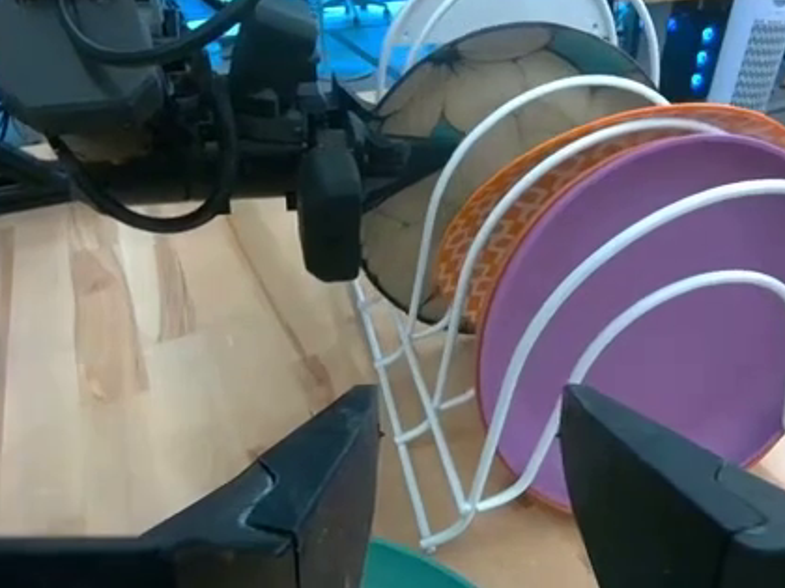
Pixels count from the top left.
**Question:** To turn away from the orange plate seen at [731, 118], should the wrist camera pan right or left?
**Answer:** left

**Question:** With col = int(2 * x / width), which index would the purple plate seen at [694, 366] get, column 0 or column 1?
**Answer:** column 1

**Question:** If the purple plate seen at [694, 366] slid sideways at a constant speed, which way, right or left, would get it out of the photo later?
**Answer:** left

